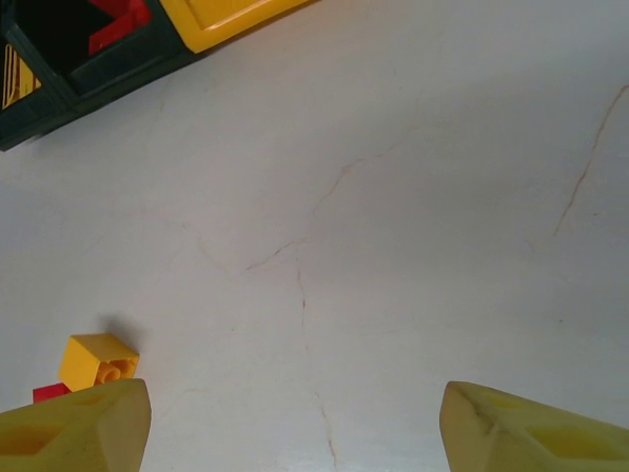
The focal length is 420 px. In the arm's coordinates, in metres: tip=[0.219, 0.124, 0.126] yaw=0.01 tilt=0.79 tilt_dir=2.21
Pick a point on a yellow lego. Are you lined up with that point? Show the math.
Yellow lego: pixel (96, 358)
Spot straight below the gripper: (419, 357)
Error right in the picture ≈ -0.196 m
Error up in the picture ≈ -0.010 m
Picture right, in the arm's axes = (cos(yaw), sin(yaw)) = (cos(0.01), sin(0.01)) = (1.000, 0.010)
Picture up, in the arm's axes = (-sin(yaw), cos(yaw)) = (-0.010, 1.000)
Move = error right × picture right + error up × picture up = -0.196 × (1.000, 0.010) + (-0.010) × (-0.010, 1.000) = (-0.196, -0.012) m
Target = tip + move = (0.219, 0.124) + (-0.196, -0.012) = (0.023, 0.112) m
Length of the move = √((-0.196)² + (-0.012)²) = 0.196 m
Lined up (within 0.02 m)? 0.196 ≥ 0.02, so no
